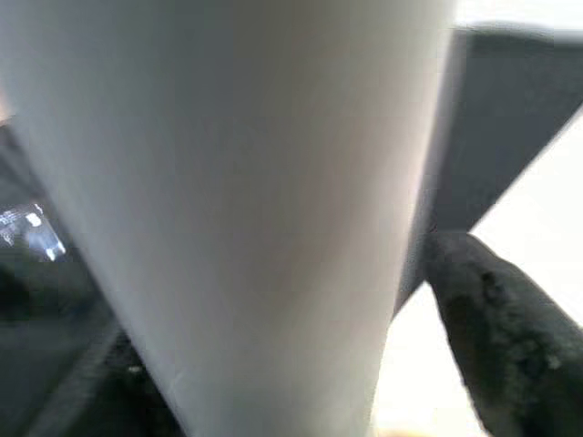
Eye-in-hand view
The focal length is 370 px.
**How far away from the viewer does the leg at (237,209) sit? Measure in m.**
0.057 meters.

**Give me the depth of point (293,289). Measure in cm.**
6.5 centimeters.

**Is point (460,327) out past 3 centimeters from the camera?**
Yes.

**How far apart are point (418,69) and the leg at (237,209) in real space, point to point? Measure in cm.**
3.9 centimeters.

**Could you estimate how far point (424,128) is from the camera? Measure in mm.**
66 millimeters.

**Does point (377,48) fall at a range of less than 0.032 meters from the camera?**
No.

